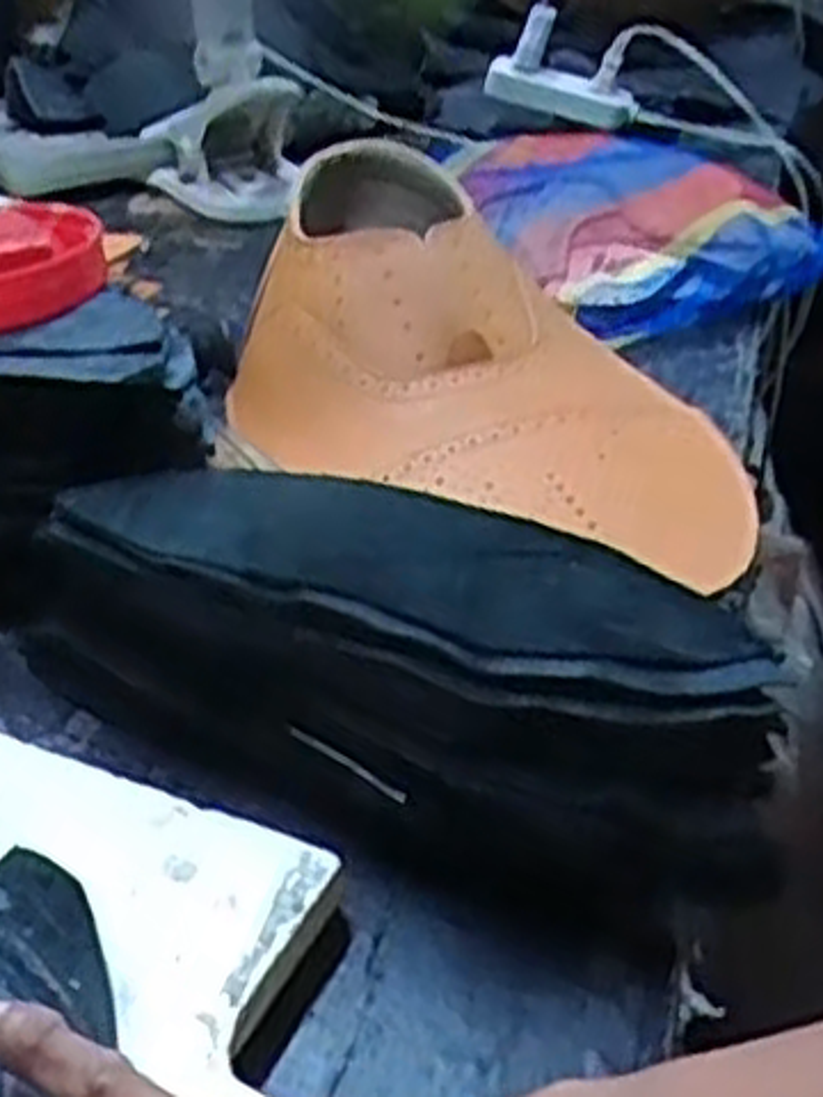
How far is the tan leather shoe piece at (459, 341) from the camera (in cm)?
61.7
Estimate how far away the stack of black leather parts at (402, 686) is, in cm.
44.0
